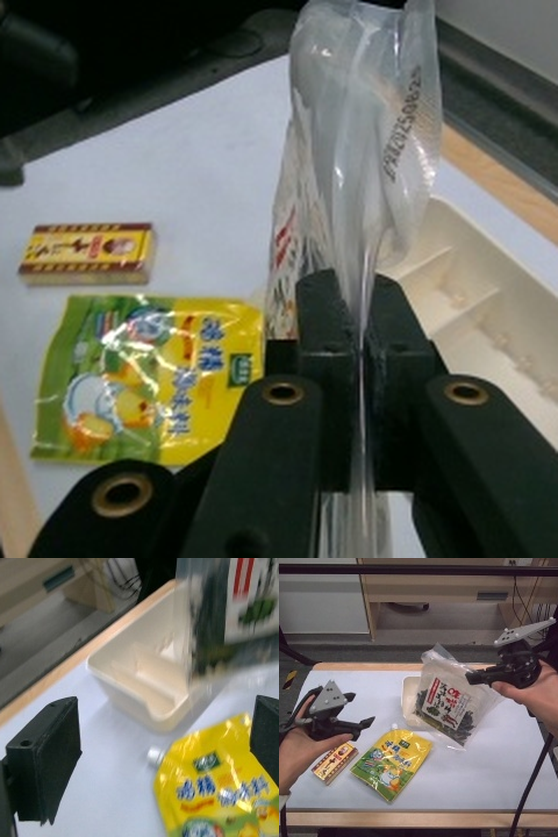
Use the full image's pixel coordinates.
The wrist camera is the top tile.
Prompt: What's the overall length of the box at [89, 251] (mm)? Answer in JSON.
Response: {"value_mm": 125}

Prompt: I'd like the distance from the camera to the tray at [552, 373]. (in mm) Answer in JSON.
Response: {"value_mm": 383}

